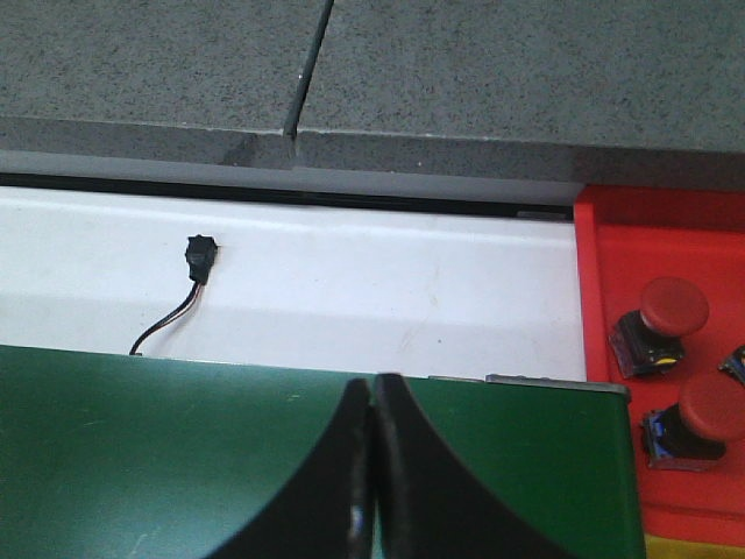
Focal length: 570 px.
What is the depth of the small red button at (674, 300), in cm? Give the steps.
Physical span ≈ 3.6 cm
Edge pixels: (674, 277), (674, 335)
Span in pixels = 335 − 277 = 58 px
Depth = focal length × physical span ÷ span in pixels = 570 × 3.6 ÷ 58 = 35.4 cm
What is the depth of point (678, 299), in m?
0.333
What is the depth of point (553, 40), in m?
0.448
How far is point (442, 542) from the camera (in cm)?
6.1
